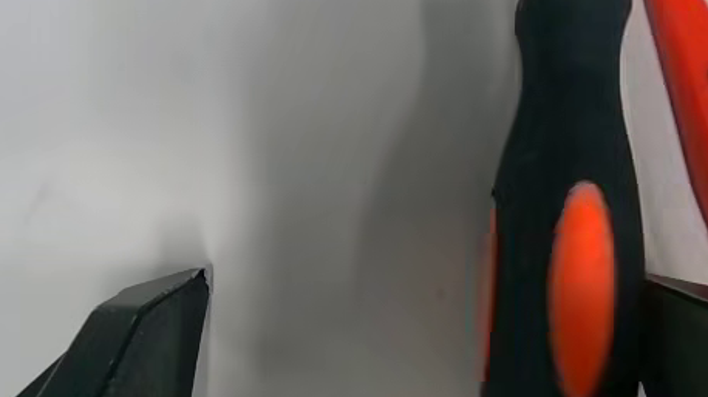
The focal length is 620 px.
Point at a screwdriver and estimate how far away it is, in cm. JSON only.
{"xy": [568, 246], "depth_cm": 8.9}
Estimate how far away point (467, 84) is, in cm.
10.8
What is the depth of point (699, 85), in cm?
10.4
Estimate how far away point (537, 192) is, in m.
0.092
